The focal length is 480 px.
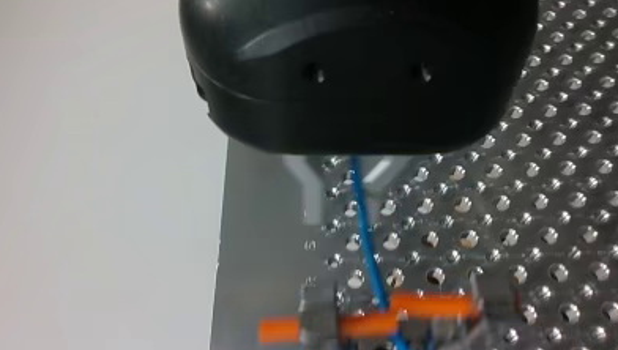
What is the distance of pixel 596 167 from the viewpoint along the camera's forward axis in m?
0.27

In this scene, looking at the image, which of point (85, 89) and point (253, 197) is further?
point (85, 89)

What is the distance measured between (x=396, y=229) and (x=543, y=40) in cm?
17.0

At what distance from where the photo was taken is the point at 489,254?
247 mm

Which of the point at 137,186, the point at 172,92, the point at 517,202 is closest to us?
the point at 517,202

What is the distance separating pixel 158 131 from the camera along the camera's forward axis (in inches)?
11.96

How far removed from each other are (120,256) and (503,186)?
0.21m

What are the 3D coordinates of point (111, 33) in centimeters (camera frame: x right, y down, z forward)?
(-14.6, -10.4, 35.6)

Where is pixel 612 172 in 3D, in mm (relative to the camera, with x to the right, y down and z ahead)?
(167, -1, 265)

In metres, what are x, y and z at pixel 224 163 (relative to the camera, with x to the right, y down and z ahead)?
(-0.051, -0.007, 0.288)

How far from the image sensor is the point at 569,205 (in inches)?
10.08

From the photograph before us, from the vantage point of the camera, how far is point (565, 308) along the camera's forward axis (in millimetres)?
230

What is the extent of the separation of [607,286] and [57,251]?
0.29m

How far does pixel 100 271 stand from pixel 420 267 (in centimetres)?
17.0

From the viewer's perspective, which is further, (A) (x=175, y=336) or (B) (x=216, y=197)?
(B) (x=216, y=197)

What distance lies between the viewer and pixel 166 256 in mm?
258

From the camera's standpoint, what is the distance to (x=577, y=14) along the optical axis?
328mm

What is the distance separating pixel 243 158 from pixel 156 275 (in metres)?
0.08

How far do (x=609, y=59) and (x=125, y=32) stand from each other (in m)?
0.33

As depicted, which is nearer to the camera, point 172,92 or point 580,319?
point 580,319

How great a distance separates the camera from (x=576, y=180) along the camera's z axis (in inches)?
10.39

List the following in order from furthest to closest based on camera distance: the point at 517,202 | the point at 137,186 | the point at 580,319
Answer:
the point at 137,186
the point at 517,202
the point at 580,319

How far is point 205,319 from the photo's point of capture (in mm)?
240
